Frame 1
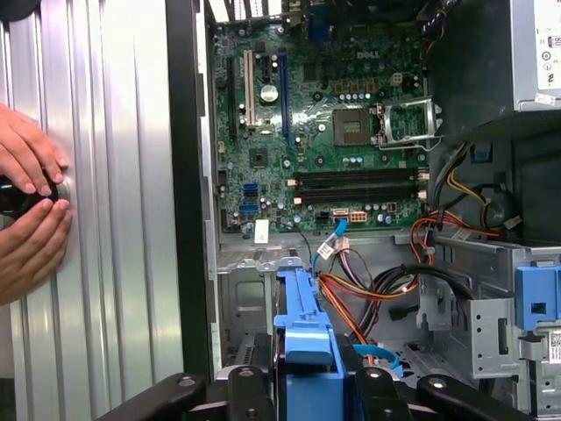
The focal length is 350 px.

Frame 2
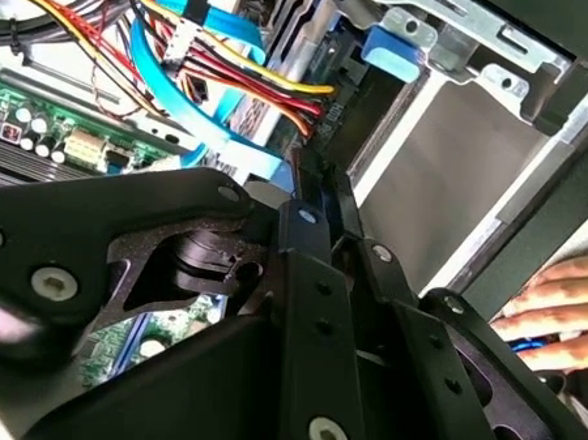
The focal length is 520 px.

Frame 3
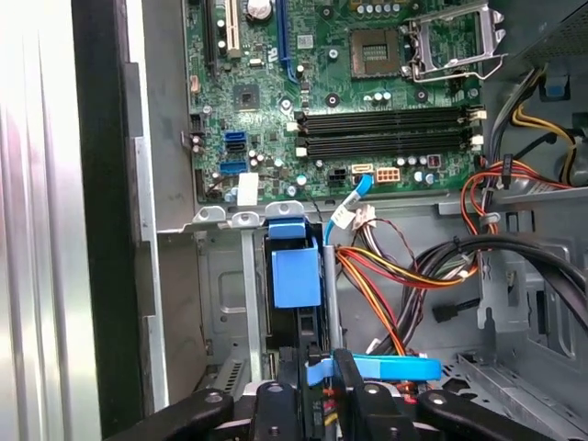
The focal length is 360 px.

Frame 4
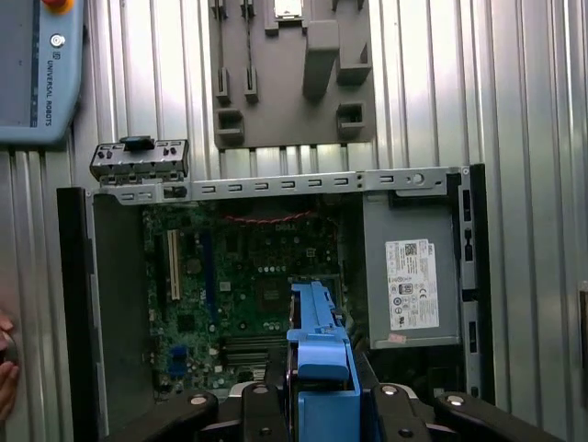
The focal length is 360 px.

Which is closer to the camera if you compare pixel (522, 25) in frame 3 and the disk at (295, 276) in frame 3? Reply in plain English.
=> I'd say the disk at (295, 276) in frame 3.
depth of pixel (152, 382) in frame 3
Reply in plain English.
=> Approximately 0.154 meters.
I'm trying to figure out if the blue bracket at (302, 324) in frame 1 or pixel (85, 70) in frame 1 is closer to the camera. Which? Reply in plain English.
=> Looks like the blue bracket at (302, 324) in frame 1.
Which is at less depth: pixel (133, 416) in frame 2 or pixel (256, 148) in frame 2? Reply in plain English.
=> Pixel (133, 416) in frame 2 is nearer the lens.
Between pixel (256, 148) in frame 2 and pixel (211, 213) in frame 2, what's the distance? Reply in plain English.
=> Somewhere around 0.064 meters.
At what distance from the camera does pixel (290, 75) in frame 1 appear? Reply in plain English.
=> Somewhere near 0.403 meters.
